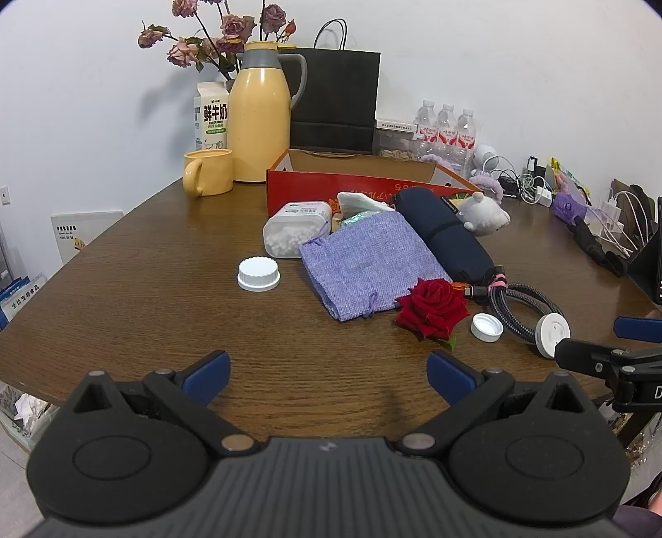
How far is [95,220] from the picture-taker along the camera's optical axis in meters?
0.886

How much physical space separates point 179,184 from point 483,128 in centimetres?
85.6

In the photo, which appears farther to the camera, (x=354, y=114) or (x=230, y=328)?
(x=354, y=114)

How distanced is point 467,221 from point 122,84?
103.3 cm

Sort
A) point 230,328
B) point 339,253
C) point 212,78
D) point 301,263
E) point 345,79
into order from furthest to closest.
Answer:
point 212,78 → point 345,79 → point 301,263 → point 339,253 → point 230,328

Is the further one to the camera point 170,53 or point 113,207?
point 113,207

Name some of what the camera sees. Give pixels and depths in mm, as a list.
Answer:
- ridged white lid (259, 274): 274 mm
- milk carton (211, 114): 610 mm
- black paper bag (335, 102): 667 mm
- brown wooden bench (124, 290): 259 mm
- yellow mug (209, 172): 503 mm
- yellow jug (259, 112): 541 mm

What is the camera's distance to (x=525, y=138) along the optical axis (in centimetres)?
78.9

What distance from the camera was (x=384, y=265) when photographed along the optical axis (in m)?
0.285

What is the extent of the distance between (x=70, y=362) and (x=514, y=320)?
374 mm

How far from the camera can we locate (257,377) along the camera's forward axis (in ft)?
0.634

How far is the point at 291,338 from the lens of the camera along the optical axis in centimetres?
22.9

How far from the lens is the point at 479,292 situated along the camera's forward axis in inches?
11.03

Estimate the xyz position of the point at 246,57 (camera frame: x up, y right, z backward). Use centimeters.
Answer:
(44.9, -16.9, -50.3)

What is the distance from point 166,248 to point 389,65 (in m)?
0.753

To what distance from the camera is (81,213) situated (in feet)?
2.843

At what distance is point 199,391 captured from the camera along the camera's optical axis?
10.9cm

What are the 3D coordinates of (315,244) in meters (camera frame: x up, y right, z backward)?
(0.030, -0.013, -0.293)
